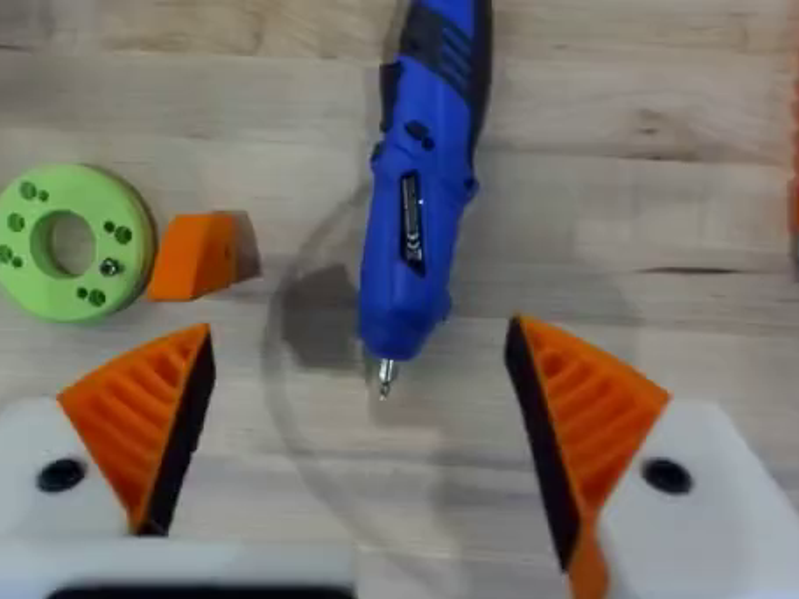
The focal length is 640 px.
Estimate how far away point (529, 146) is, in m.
0.35
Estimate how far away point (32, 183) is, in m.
0.35
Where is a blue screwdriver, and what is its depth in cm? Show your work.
Pixel: (436, 78)
Opposite edges: (374, 192), (468, 203)
Size in pixels = √((468 - 374)² + (203 - 192)²) = 95 px
True size ≈ 4.9 cm
Depth = focal length · true size / size in pixels = 640 · 4.9 / 95 = 33.0 cm
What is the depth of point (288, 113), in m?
0.36
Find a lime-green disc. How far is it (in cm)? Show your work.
Pixel: (58, 190)
Opposite edges: (71, 165), (71, 322)
Size in pixels = 322 - 165 = 157 px
True size ≈ 8.6 cm
Depth = focal length · true size / size in pixels = 640 · 8.6 / 157 = 35.1 cm
